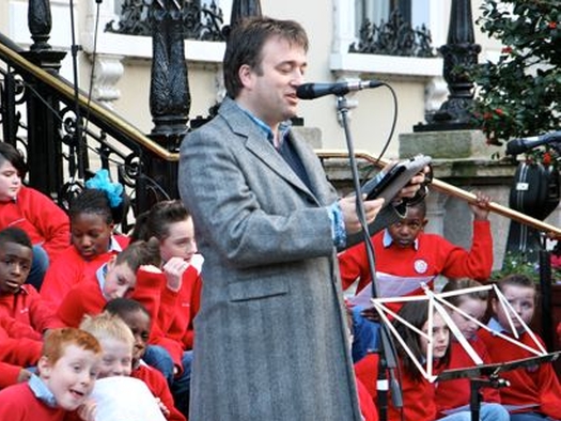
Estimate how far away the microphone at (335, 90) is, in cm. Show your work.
Opposite edges: (295, 89), (382, 85)
True size parallel to the image plane ≈ 28.2 cm
Size in the image = √((382 - 295)² + (89 - 85)²) = 87 px
Focal length ≈ 2180 px
Distance from the camera = focal length · true size / size in the image = 2180 · 28.2 / 87 = 706.6 cm
